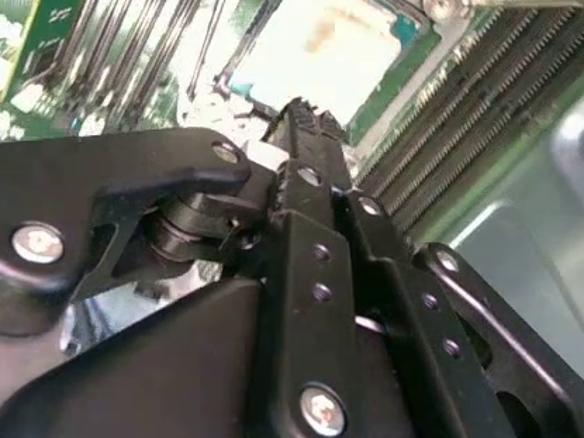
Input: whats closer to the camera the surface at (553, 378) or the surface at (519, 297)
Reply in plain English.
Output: It's the surface at (553, 378).
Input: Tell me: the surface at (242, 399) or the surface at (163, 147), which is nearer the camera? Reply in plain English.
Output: The surface at (242, 399) is nearer the lens.
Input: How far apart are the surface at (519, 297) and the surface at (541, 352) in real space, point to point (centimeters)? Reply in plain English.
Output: The distance is about 9.4 cm.
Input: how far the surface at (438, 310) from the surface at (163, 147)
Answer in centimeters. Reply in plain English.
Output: Estimated: 5.6 cm.
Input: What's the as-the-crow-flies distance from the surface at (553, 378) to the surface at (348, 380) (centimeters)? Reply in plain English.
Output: About 5.0 cm, straight-line.
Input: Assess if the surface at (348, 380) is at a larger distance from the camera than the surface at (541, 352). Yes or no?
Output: no
